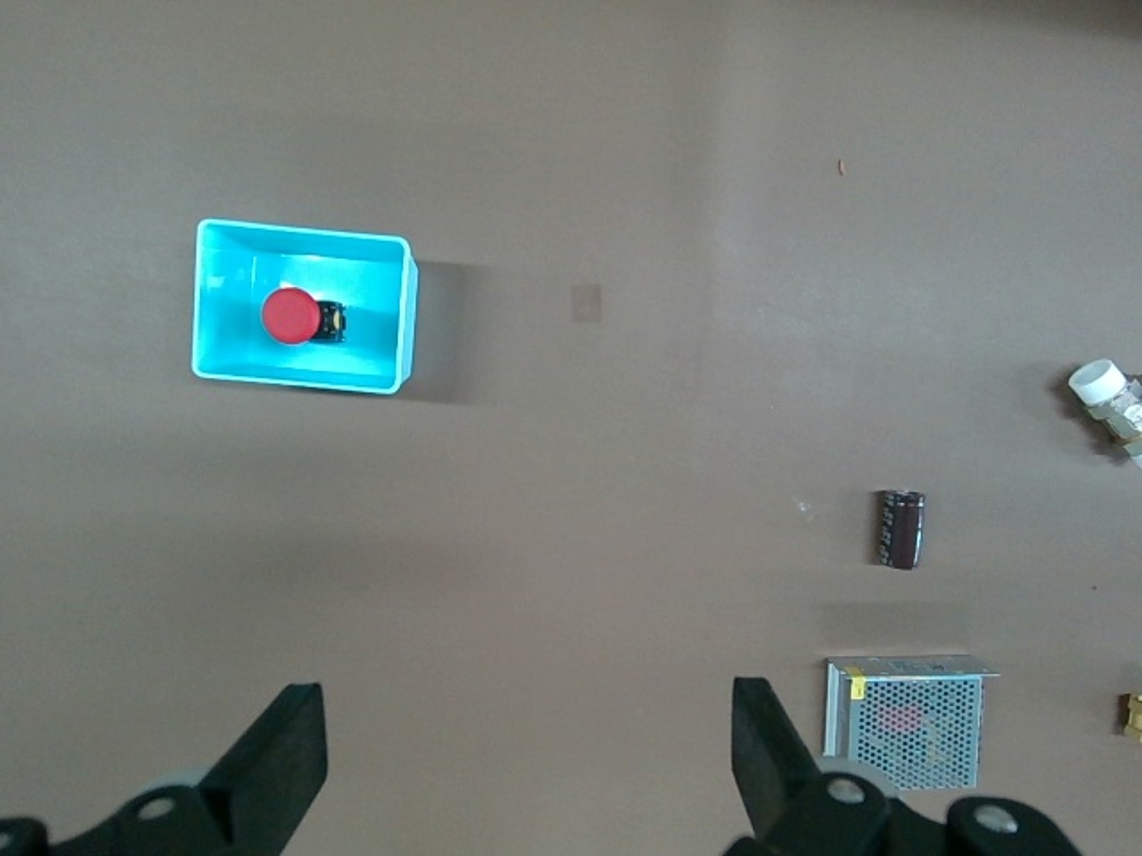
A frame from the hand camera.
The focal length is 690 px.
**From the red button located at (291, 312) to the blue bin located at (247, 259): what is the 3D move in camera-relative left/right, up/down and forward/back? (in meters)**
0.057 m to the left, 0.051 m up, 0.055 m forward

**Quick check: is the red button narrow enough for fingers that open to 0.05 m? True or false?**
true

